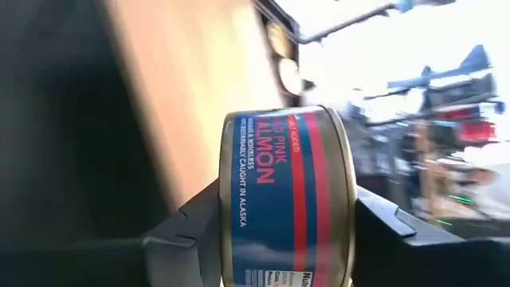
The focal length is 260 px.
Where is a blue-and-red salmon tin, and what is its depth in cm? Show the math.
Position in the image: (288, 198)
Edges: (219, 196), (355, 196)
Size in the image = 355 - 219 = 136 px
Real size ≈ 4.2 cm
Depth = focal length × real size / size in the image = 260 × 4.2 / 136 = 8.0 cm
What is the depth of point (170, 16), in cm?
23.3
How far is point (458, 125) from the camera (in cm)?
278.1
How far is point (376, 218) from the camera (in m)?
0.069
